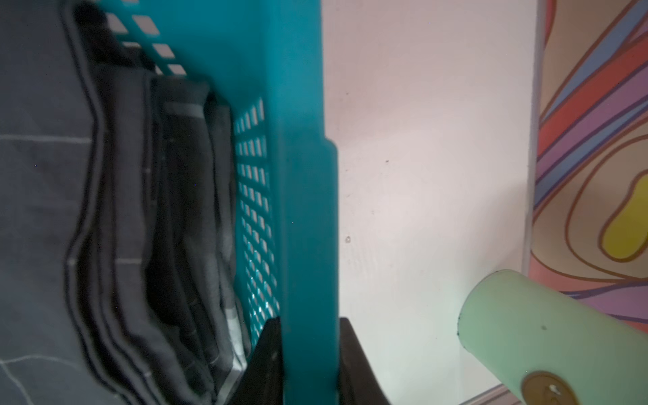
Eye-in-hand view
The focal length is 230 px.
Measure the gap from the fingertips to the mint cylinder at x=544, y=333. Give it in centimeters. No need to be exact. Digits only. 22
